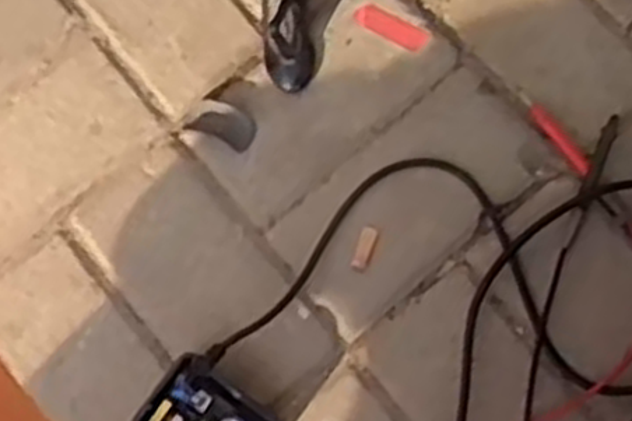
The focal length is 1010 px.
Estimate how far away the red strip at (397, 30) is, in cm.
74.4
